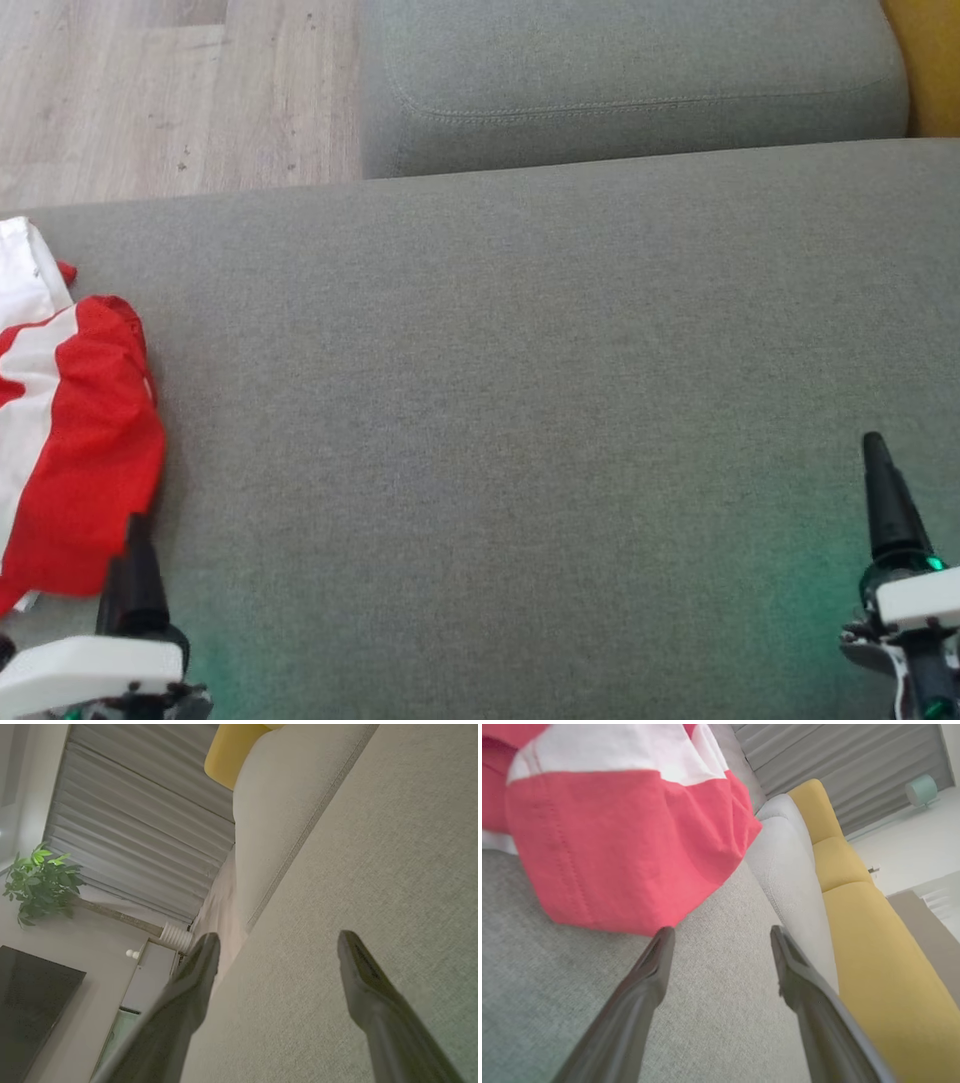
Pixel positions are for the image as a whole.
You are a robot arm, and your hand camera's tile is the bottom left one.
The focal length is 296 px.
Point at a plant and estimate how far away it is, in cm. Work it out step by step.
Position in the image: (40, 882)
Edge pixels: (29, 925), (53, 854)
Apparent size = sqrt((53 - 29)^2 + (925 - 854)^2) = 75 px
Actual size ≈ 81.4 cm
Distance from the camera = focal length * actual size / apparent size = 296 * 81.4 / 75 = 321.3 cm
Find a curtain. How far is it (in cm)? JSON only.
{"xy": [141, 816], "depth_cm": 354.2}
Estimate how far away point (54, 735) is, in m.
2.962
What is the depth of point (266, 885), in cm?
62.7
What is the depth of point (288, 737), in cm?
99.8
